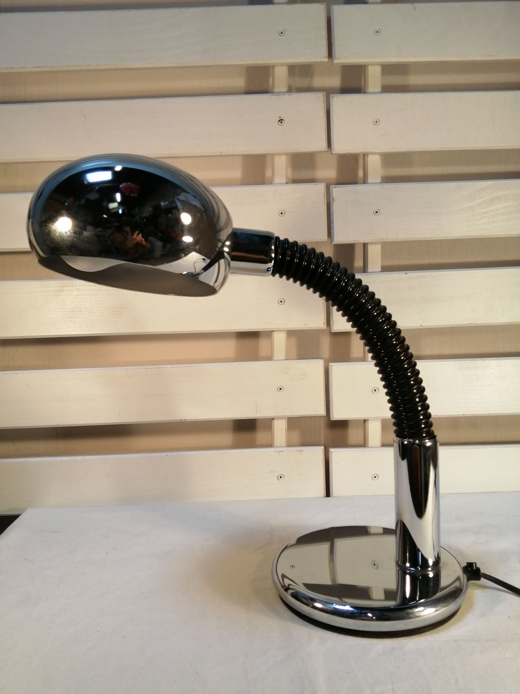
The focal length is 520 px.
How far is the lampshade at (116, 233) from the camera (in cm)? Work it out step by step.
Endpoints: (29, 205), (231, 239)
Actual size ≈ 17.7 cm
Apparent size = sqrt((231 - 29)^2 + (239 - 205)^2) = 205 px
Depth = focal length * actual size / apparent size = 520 * 17.7 / 205 = 44.9 cm
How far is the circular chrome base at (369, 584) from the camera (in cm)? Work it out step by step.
Endpoints: (273, 580), (468, 580)
Actual size ≈ 17.7 cm
Apparent size = 468 - 273 = 195 px
Depth = focal length * actual size / apparent size = 520 * 17.7 / 195 = 47.2 cm
